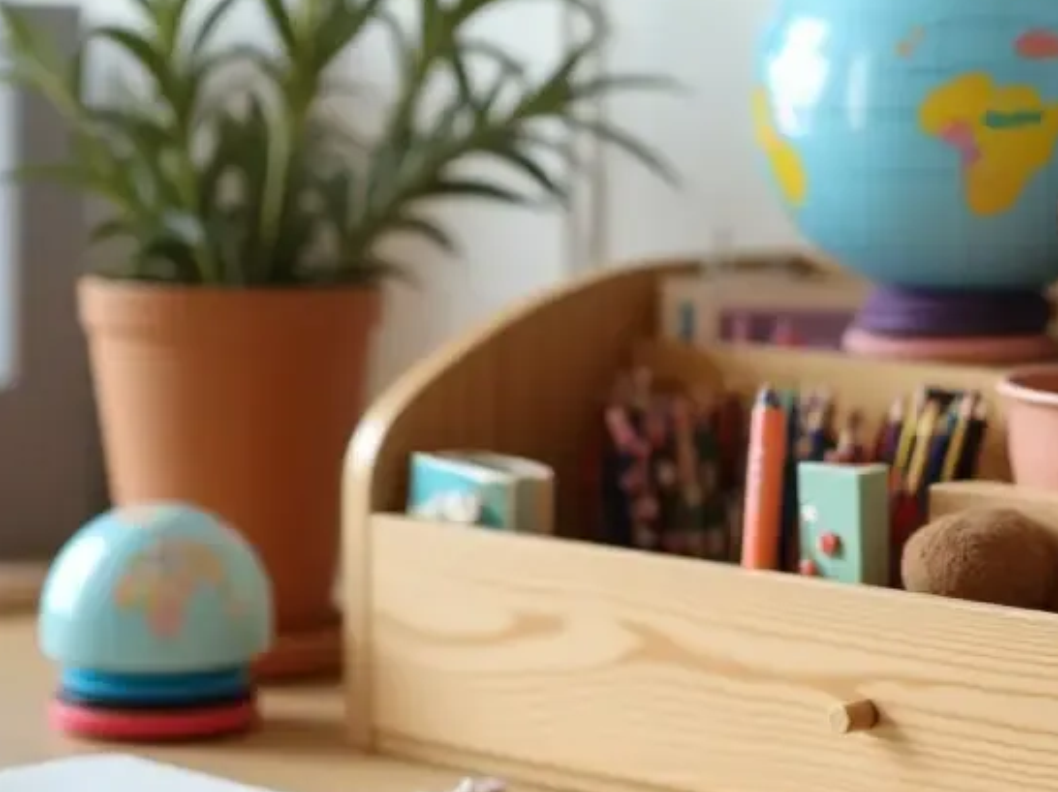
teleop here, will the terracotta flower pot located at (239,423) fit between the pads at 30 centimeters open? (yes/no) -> Yes.
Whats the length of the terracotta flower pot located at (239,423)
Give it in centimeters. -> Roughly 16.1 centimeters.
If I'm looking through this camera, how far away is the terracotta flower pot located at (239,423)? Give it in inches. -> Roughly 69.7 inches.
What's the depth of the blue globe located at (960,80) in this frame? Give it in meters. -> Roughly 1.575 meters.
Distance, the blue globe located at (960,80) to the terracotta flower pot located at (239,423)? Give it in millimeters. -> Roughly 363 millimeters.
